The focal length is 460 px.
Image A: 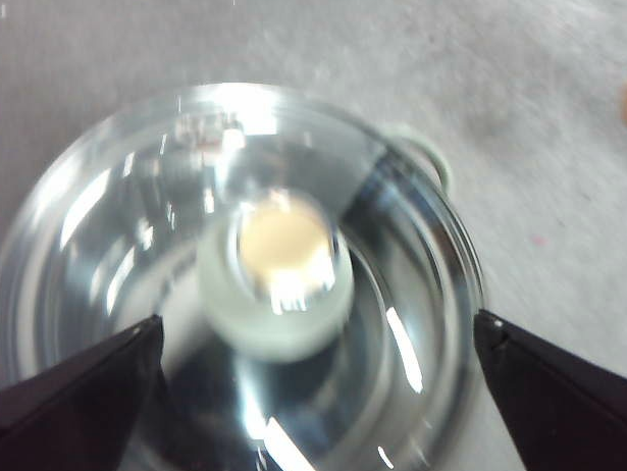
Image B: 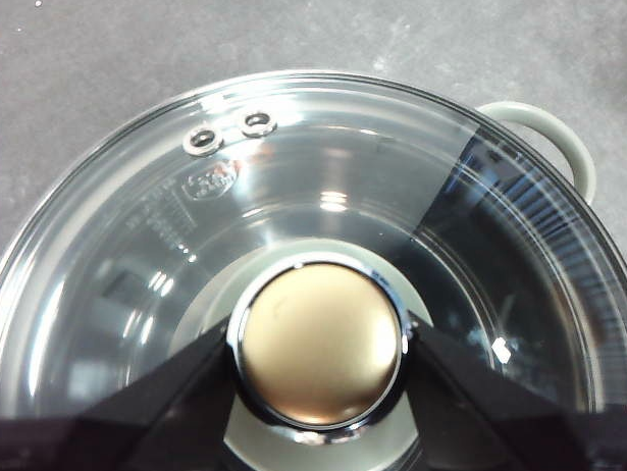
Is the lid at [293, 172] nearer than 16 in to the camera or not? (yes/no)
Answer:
yes
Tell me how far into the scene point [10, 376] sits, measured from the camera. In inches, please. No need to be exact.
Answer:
about 7 in
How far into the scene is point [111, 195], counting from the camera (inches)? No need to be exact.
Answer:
about 7 in
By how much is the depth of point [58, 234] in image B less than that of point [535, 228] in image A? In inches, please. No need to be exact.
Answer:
11 in
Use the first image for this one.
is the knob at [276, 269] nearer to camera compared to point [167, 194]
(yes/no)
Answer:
yes
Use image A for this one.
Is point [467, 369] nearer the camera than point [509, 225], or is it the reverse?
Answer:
point [467, 369]
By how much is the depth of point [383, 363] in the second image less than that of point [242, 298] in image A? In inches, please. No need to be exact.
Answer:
3 in
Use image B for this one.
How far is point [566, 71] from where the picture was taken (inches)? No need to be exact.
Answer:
about 15 in
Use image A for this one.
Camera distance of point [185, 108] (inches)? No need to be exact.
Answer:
about 10 in
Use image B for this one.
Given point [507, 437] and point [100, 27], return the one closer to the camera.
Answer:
point [507, 437]
